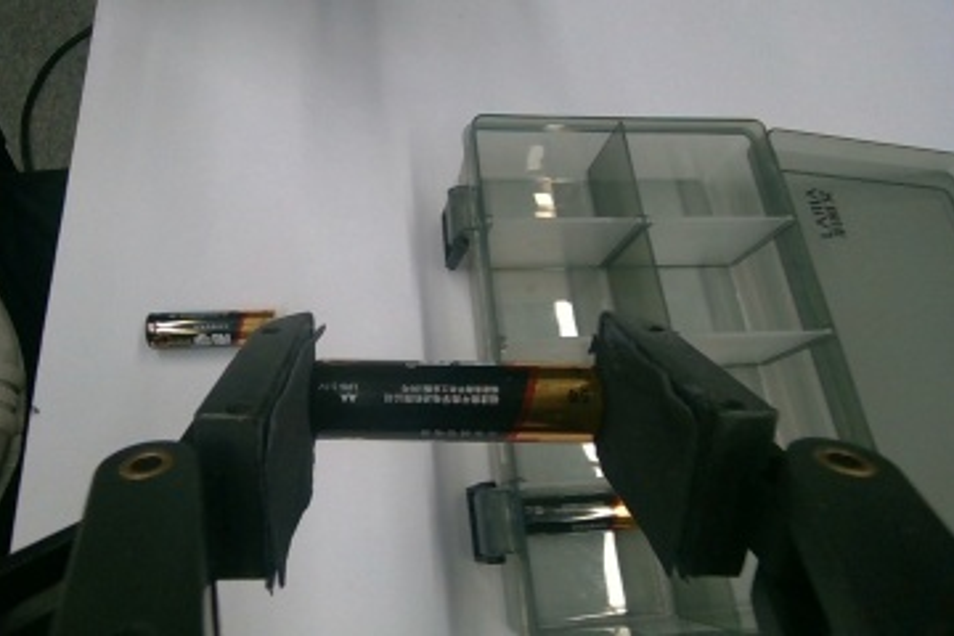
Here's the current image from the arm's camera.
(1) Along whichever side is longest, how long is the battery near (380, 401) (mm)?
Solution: Around 42 millimetres.
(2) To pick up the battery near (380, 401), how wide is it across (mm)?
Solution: Around 11 millimetres.
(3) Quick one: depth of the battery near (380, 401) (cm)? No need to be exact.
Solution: Around 8 centimetres.
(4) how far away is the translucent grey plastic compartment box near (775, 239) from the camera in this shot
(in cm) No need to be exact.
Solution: Around 24 centimetres.
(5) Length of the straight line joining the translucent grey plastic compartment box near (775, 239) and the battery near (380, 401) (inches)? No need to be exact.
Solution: Around 9 inches.
